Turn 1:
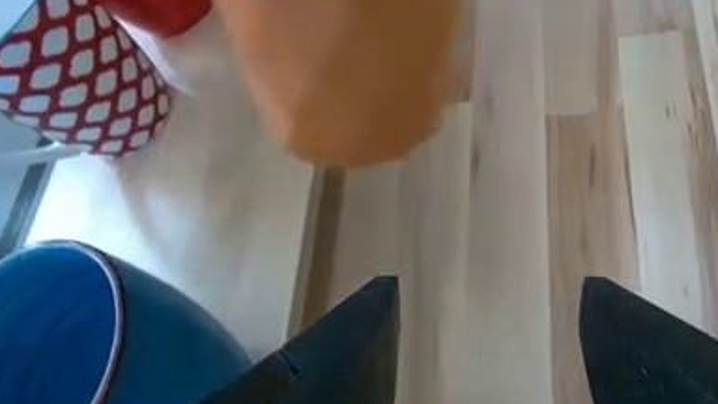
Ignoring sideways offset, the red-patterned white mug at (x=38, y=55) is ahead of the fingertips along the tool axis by 20.5 centimeters.
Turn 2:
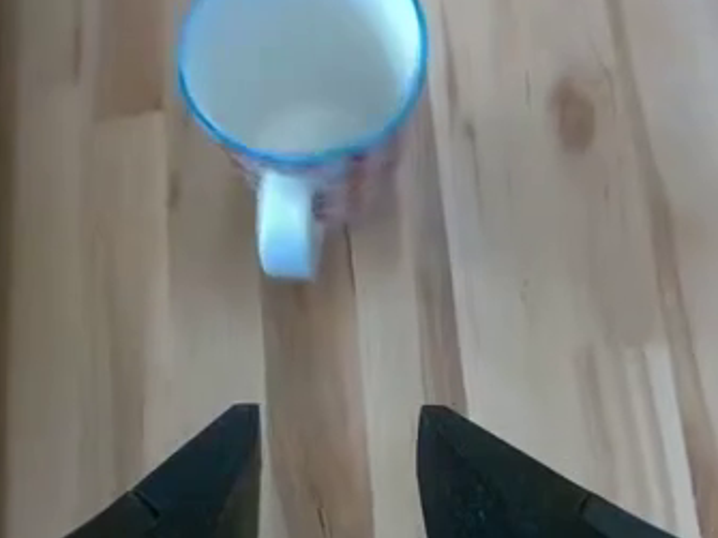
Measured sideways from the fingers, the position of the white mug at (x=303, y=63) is 0.4 centimeters to the left.
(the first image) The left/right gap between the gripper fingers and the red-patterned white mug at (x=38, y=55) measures 21.0 centimeters to the left.
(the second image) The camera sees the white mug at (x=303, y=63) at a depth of 26.3 centimeters.
